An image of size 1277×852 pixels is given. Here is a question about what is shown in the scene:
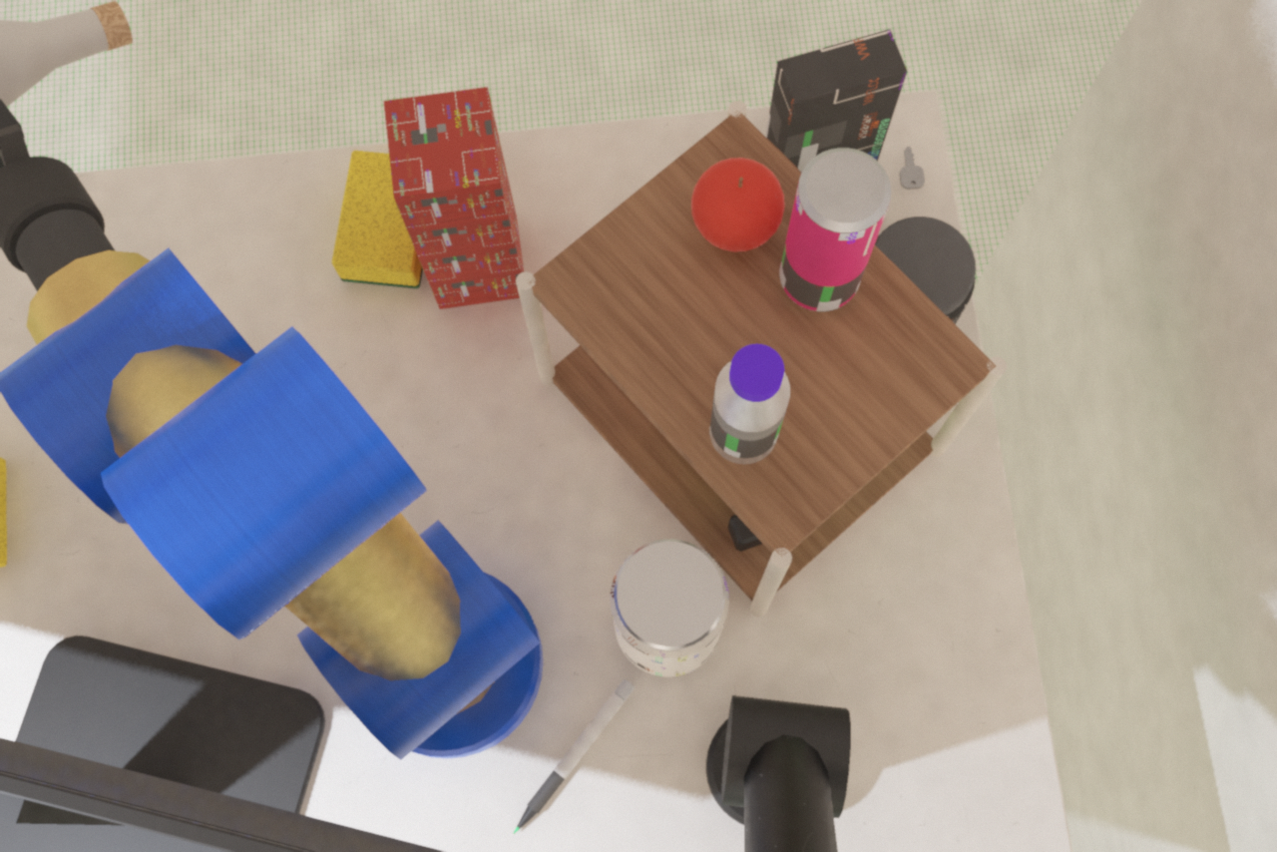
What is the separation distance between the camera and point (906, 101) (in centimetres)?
119.7

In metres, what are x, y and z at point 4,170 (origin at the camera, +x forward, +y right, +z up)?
(0.845, -0.379, 0.153)

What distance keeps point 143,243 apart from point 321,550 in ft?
1.938

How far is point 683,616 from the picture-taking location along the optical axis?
93.5 centimetres

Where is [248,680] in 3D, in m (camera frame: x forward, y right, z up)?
(1.058, -0.291, -0.191)

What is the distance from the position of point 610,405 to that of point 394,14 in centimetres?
101.1

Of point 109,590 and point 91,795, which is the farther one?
point 109,590

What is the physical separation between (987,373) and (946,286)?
0.150 metres

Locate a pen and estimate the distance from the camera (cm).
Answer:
(576, 752), 104.0 cm

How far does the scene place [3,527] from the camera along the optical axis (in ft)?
3.592

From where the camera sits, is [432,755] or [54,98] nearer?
[432,755]

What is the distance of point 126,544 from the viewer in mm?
1098

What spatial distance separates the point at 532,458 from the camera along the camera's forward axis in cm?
111.4

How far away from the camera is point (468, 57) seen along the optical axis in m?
1.890

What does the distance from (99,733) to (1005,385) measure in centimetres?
102.9

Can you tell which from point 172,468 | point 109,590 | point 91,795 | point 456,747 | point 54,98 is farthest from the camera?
point 54,98

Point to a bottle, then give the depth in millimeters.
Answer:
(749, 404), 798 millimeters

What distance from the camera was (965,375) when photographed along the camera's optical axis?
913 mm

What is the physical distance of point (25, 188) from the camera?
83.6 cm
